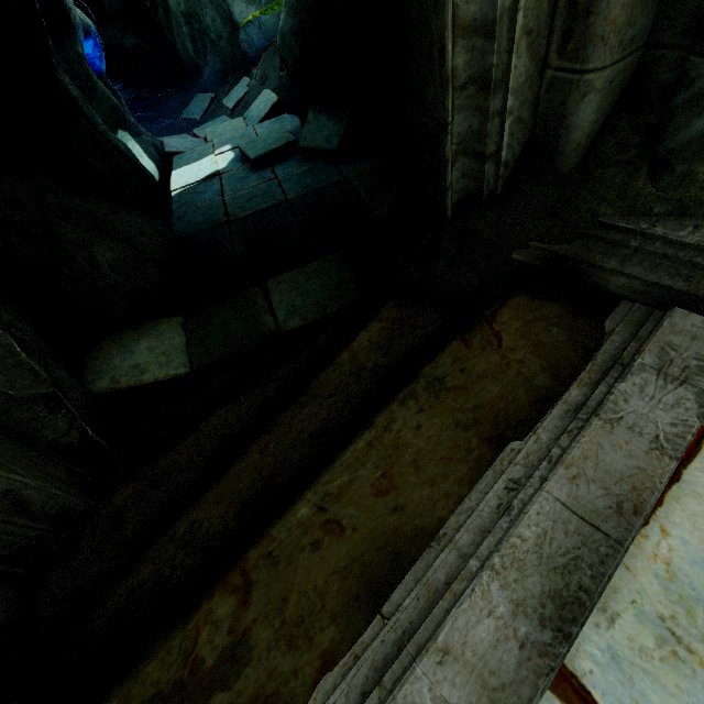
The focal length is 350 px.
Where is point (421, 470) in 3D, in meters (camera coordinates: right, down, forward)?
(0.26, 0.44, 1.32)

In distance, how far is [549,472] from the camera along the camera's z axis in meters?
1.11

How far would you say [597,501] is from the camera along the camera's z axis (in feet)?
3.32

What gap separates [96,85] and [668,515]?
7.52 m

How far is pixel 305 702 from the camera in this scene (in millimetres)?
997

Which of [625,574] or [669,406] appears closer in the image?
[625,574]

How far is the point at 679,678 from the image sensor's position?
0.80m

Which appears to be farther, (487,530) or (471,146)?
(471,146)

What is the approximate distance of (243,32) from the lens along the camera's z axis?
22.4 ft

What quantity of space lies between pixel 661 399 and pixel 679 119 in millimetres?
970

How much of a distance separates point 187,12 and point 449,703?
11.9m

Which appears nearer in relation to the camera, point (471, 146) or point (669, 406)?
point (669, 406)

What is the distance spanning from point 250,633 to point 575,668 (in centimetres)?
92

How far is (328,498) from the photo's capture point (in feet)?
4.35

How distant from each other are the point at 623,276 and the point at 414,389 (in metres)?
0.97

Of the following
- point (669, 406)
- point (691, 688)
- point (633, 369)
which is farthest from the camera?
point (633, 369)

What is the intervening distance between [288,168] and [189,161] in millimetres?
2265

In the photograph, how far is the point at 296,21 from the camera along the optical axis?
4.69 meters

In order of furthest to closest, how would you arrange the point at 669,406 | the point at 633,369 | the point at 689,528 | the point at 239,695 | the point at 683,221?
the point at 683,221, the point at 633,369, the point at 669,406, the point at 239,695, the point at 689,528

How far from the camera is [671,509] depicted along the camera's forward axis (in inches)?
39.1

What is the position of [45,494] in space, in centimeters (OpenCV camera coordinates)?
(-148, 69, 171)

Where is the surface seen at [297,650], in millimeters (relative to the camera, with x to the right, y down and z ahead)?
(-166, 908, 1070)

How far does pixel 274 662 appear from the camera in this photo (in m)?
1.07
